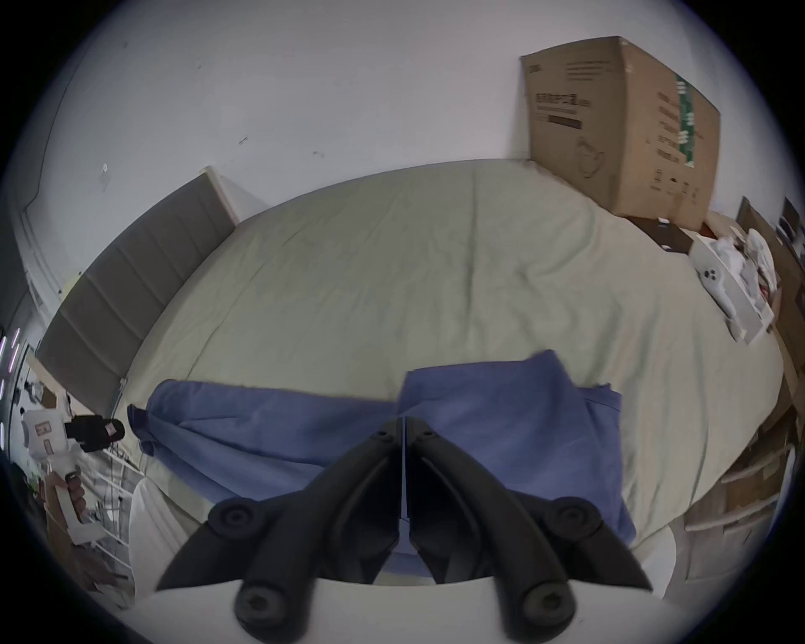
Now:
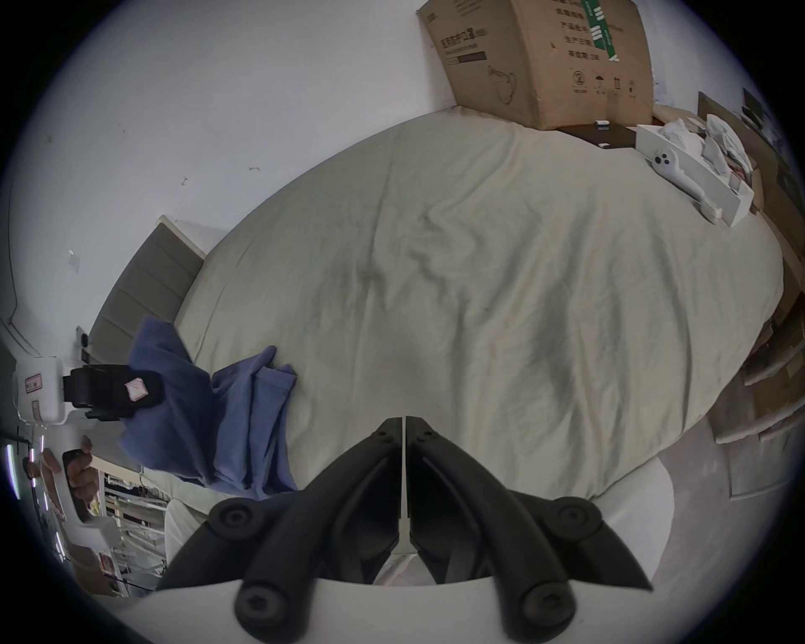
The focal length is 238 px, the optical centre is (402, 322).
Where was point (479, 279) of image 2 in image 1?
[575, 356]
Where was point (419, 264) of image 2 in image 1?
[520, 323]
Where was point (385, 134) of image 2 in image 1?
[460, 166]
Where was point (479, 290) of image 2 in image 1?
[575, 366]
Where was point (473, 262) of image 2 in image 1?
[570, 337]
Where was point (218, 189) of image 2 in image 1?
[274, 161]
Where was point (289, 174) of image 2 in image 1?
[351, 172]
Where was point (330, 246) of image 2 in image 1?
[413, 268]
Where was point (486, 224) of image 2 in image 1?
[579, 302]
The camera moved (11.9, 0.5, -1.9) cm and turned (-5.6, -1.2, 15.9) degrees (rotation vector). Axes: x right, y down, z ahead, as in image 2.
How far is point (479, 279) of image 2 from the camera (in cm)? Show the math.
In image 1: (575, 356)
Lens distortion: too large to triangulate
Estimated depth ~ 23.6 cm
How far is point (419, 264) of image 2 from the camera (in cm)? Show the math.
In image 1: (520, 323)
Lens distortion: too large to triangulate
Estimated depth ~ 27.9 cm
